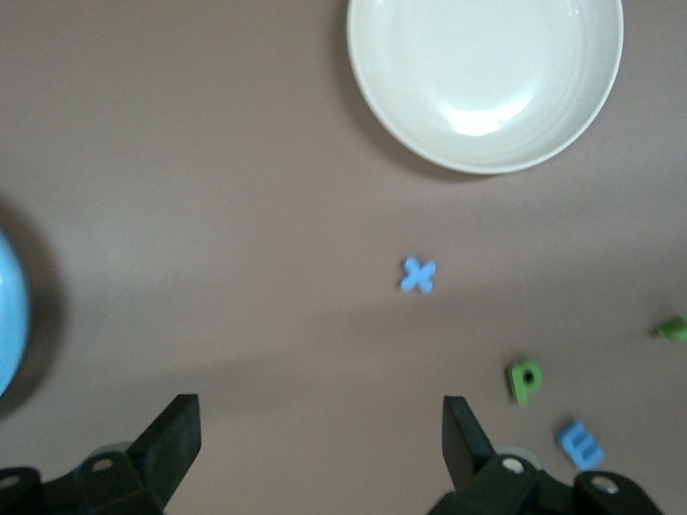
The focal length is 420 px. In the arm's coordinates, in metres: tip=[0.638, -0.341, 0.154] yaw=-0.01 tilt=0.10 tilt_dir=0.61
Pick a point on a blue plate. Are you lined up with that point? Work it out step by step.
Blue plate: pixel (15, 317)
Going straight down, the gripper lands at: (317, 336)
Gap right in the picture ≈ -0.209 m
Gap up in the picture ≈ 0.023 m
Picture right, in the arm's axes = (cos(yaw), sin(yaw)) = (cos(-0.01), sin(-0.01)) = (1.000, -0.010)
Picture up, in the arm's axes = (-sin(yaw), cos(yaw)) = (0.010, 1.000)
Move = gap right × picture right + gap up × picture up = -0.209 × (1.000, -0.010) + 0.023 × (0.010, 1.000) = (-0.209, 0.025) m
New position = tip + move = (0.638, -0.341) + (-0.209, 0.025) = (0.429, -0.316) m
Distance to move = √((-0.209)² + 0.025²) = 0.210 m
Lined up (within 0.02 m)? 0.210 ≥ 0.02, so no
